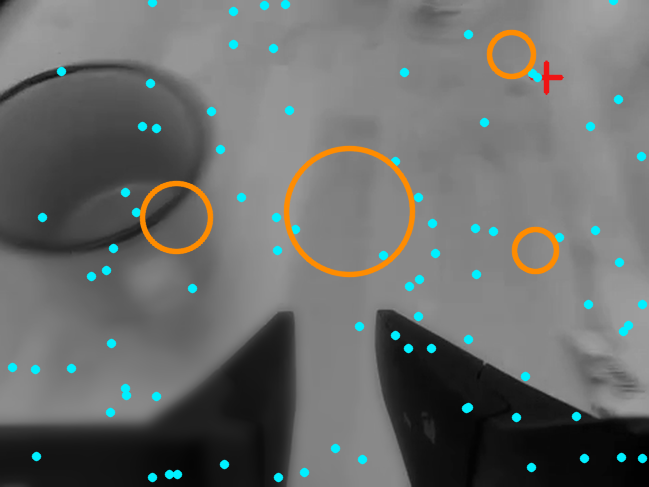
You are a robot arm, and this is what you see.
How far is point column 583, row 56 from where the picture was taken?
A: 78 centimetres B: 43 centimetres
B: 43 centimetres
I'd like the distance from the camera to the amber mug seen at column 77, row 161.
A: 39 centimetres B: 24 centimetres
B: 24 centimetres
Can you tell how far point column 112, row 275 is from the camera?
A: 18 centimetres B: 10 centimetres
A: 18 centimetres
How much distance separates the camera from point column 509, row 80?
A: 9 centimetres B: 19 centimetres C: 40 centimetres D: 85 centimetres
C: 40 centimetres
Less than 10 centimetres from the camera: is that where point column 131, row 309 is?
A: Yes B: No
B: No
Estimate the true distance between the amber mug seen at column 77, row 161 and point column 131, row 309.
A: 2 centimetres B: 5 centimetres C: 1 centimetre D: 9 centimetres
D: 9 centimetres
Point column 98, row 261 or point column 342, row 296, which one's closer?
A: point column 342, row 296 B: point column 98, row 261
B: point column 98, row 261
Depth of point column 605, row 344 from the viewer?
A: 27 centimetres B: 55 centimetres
A: 27 centimetres
